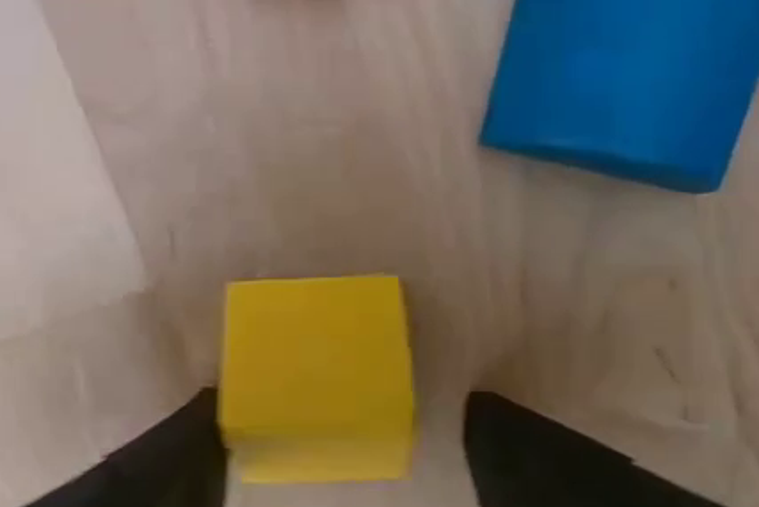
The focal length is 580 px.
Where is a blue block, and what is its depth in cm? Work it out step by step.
Position in the image: (628, 73)
Endpoints: (505, 39), (753, 97)
Size in the image = sqrt((753 - 505)**2 + (97 - 39)**2) = 255 px
True size ~ 3.3 cm
Distance from the camera = focal length * true size / size in the image = 580 * 3.3 / 255 = 7.5 cm
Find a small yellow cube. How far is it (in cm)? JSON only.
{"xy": [317, 378], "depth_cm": 8.6}
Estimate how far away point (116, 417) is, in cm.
10.6
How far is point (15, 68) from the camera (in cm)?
9.2
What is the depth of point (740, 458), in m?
0.106
